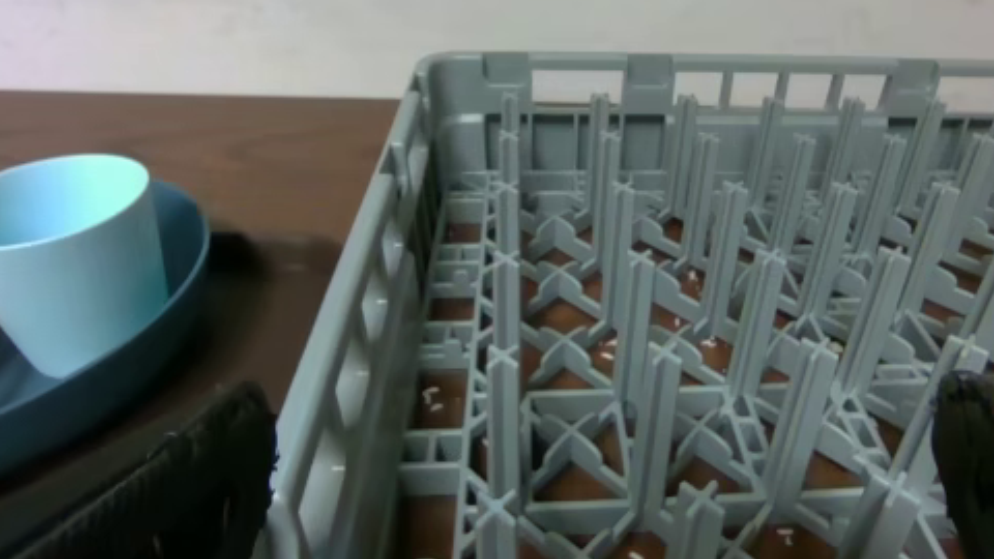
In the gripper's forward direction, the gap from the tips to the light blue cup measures 16 cm.
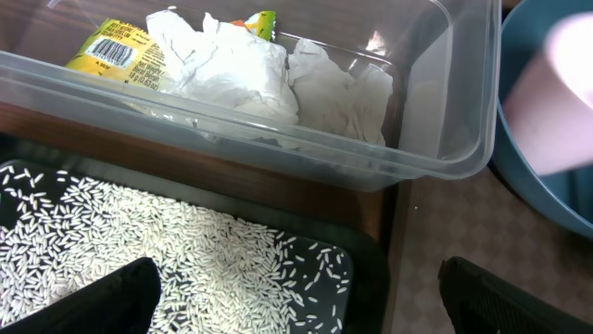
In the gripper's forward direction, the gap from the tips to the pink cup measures 11 cm.
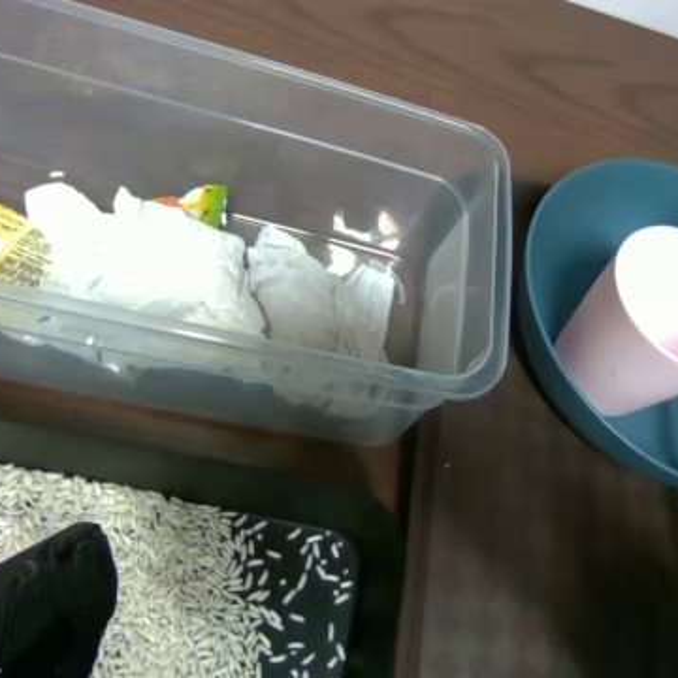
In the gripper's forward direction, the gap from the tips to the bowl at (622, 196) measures 31 cm.
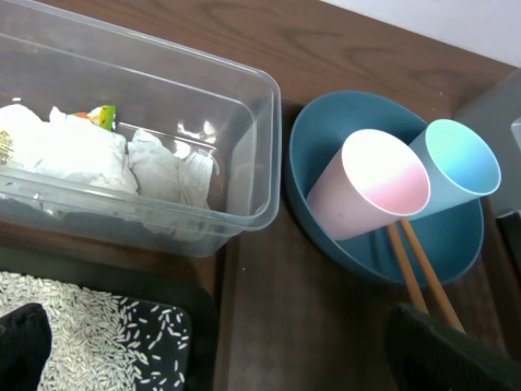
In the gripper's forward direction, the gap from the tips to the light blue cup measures 24 cm.
